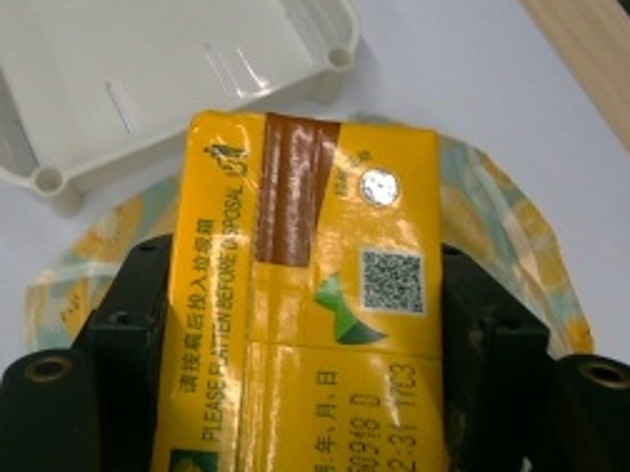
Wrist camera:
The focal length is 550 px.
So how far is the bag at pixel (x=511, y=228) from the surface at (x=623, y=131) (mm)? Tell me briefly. Close to 169 millimeters.
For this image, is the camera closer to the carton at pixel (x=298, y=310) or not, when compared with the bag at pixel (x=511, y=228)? Yes.
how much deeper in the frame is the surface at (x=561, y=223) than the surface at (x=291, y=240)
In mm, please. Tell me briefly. Just about 255 millimeters.
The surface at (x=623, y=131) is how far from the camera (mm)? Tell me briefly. Maybe 394 millimeters.
